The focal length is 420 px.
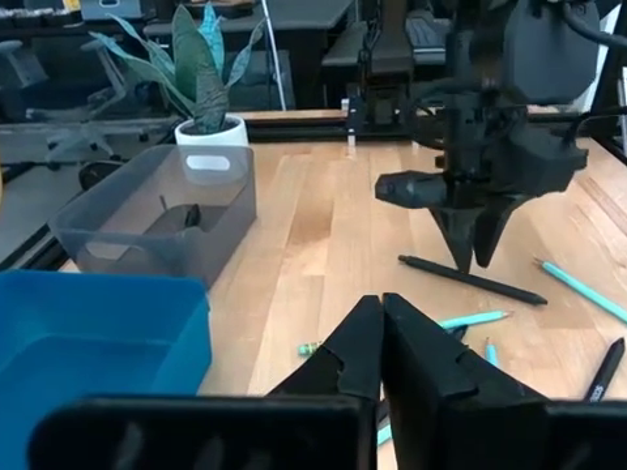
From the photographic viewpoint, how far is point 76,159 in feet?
9.606

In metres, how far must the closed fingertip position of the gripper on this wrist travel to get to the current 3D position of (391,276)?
0.317

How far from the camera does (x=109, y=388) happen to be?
0.332 meters

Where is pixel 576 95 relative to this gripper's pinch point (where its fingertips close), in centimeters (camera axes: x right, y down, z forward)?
(14.5, -10.6, 14.2)

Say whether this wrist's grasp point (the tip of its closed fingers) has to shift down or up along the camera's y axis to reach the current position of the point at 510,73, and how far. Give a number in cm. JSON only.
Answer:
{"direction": "up", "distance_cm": 11.7}

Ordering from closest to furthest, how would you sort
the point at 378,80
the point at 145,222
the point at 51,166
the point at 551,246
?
the point at 551,246 < the point at 145,222 < the point at 378,80 < the point at 51,166

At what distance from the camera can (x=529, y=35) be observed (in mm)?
240

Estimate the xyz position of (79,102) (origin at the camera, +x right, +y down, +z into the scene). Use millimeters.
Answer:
(-1590, -902, 2977)

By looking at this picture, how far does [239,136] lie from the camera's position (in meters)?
0.600

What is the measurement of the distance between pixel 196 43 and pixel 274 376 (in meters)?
0.381

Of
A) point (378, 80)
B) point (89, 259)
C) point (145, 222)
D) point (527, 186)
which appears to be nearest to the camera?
point (527, 186)

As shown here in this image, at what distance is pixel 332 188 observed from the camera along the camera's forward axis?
58.6 centimetres

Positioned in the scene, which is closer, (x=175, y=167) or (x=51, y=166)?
(x=175, y=167)

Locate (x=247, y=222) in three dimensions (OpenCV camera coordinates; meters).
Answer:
(-0.076, -0.014, 0.502)

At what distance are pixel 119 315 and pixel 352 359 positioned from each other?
0.338 metres

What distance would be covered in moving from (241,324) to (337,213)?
8.07 inches

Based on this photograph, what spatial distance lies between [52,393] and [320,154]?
1.584 feet

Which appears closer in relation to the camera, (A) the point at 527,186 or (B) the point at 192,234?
(A) the point at 527,186

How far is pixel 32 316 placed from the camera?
14.68 inches

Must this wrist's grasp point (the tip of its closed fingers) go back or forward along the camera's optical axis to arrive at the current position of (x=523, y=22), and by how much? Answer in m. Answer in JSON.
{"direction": "forward", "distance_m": 0.129}

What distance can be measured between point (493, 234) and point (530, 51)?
0.591 ft

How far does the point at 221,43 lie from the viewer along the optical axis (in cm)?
59.7

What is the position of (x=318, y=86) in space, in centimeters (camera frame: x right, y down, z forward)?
(1.3, -36.7, 105.3)

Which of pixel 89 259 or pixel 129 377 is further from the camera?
pixel 89 259

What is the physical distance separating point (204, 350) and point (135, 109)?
3057 mm

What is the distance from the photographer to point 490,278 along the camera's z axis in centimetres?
40.1

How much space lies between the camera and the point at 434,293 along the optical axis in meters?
0.393
